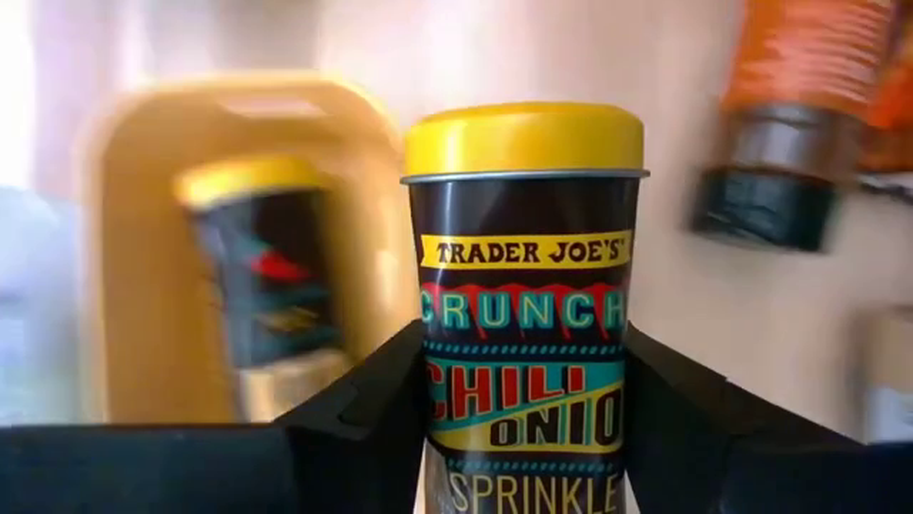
Q1. How much does the yellow cap at (534, 136) measure along its longest side (cm)?
A1. approx. 4.2 centimetres

